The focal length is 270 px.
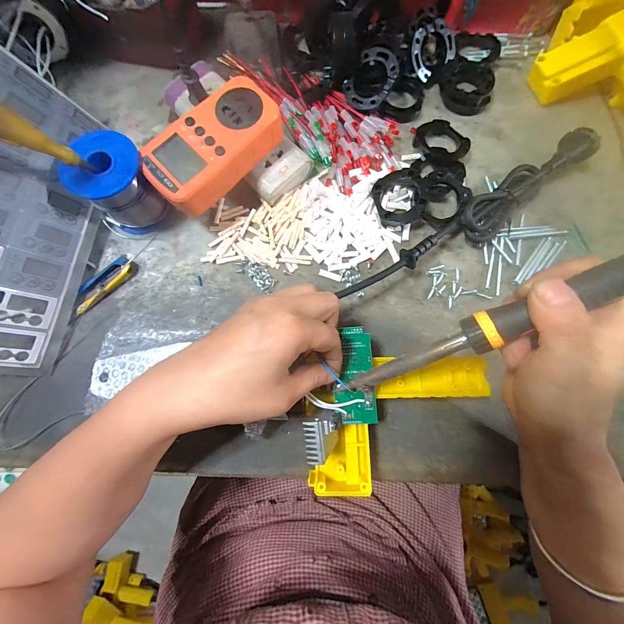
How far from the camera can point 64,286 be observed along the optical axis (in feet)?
0.832

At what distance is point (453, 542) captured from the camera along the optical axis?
39.1 centimetres

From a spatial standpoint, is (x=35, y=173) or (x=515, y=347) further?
(x=35, y=173)

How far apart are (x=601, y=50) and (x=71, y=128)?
0.541 m

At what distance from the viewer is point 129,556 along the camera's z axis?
2.820 feet

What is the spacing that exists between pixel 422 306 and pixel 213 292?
20.7 centimetres

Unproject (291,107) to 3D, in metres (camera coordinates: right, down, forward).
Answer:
(-0.022, -0.222, 0.292)

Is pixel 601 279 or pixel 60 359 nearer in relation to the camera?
pixel 601 279

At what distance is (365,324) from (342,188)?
0.482 ft

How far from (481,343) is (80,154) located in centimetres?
33.4

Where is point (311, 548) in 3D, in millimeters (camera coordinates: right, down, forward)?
(-1, 276, 325)

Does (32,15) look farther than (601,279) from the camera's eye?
Yes

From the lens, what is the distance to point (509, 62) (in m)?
0.325

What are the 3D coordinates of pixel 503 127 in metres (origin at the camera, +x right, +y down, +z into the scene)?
(0.219, -0.211, 0.309)

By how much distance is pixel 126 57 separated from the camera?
30.7cm

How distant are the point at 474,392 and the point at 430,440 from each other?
0.060 metres

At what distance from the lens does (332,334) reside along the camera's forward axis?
0.188m

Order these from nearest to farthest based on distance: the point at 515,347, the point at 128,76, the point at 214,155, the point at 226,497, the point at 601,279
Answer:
1. the point at 601,279
2. the point at 515,347
3. the point at 214,155
4. the point at 128,76
5. the point at 226,497

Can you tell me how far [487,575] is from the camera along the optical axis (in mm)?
812

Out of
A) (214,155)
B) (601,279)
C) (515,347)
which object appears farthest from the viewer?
(214,155)

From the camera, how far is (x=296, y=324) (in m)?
0.165

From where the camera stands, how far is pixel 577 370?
0.473 ft

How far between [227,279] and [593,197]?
1.305ft
